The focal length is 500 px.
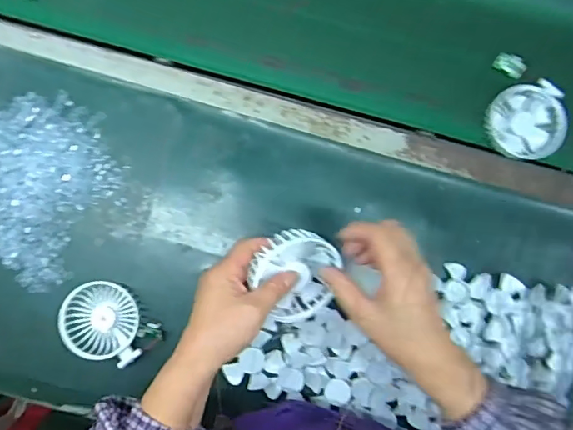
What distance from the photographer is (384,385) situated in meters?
0.626

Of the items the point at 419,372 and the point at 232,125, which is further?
the point at 232,125

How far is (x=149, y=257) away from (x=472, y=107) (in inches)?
18.78

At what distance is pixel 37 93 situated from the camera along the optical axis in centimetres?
62.4

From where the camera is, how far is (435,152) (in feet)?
2.117

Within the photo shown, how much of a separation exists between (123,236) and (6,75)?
0.819 feet

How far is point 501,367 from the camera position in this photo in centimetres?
63.0

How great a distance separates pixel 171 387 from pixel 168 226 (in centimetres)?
25.8

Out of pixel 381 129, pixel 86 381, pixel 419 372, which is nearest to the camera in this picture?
pixel 419 372

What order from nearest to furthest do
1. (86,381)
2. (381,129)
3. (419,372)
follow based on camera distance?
(419,372) → (86,381) → (381,129)

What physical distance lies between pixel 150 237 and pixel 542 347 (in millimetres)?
500

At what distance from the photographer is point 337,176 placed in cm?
64.6

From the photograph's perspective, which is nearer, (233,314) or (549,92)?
(233,314)

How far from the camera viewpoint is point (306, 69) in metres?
0.798

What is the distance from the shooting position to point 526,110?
26.18 inches

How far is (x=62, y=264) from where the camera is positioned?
0.615 metres

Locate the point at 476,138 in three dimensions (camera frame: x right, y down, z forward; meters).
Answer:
(0.252, -0.101, 0.683)

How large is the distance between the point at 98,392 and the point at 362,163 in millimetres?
424

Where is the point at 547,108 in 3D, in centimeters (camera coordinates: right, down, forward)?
(33.3, -13.6, 66.0)

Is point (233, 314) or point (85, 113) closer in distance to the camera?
point (233, 314)

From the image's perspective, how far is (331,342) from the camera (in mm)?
624

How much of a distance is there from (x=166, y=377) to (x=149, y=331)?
0.203 m

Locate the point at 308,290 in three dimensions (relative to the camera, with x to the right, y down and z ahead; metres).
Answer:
(0.021, 0.074, 0.494)
